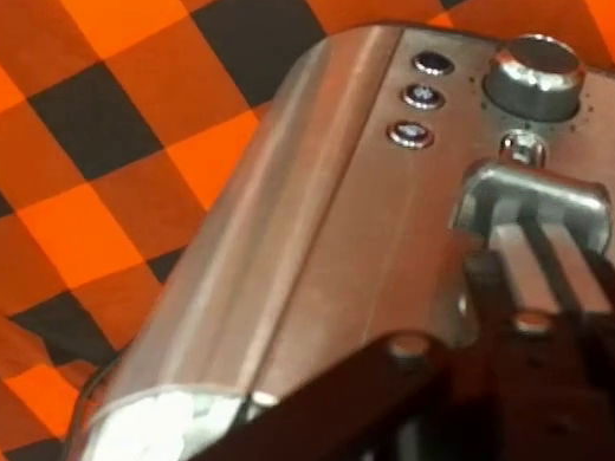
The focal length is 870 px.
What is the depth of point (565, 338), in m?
0.126
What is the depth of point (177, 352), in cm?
17.3
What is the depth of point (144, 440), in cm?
16.4
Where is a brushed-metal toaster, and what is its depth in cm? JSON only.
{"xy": [332, 237], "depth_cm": 19.1}
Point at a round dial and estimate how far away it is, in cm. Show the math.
Position in the image: (533, 79)
Endpoints: (491, 62), (579, 95)
Size in pixels = sqrt((579 - 491)^2 + (95 - 62)^2) = 94 px
Real size: about 2.5 cm
Distance from the camera = focal length * real size / size in pixels = 870 * 2.5 / 94 = 23.1 cm
